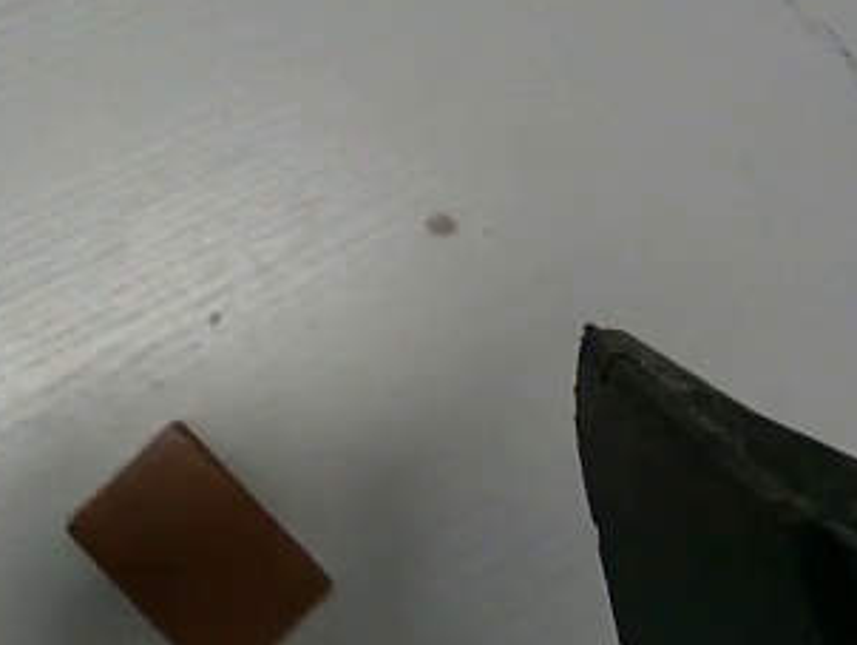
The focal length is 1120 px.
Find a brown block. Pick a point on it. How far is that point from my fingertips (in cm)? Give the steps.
Where the fingertips would meet: pixel (262, 352), depth ~ 14.9 cm
Brown block: pixel (174, 529), depth ~ 21.2 cm
Ahead = object depth - fingertip depth = 21.2 - 14.9 = 6.3 cm
Right of the fingertips ~ -1.9 cm
Down from the fingertips ~ 4.1 cm
Total distance = sqrt(ahead**2 + right**2 + down**2) = sqrt(6.3**2 + (-1.9)**2 + 4.1**2) = 7.8 cm
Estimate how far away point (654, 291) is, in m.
0.258
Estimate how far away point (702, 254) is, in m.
0.260
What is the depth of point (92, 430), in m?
0.240
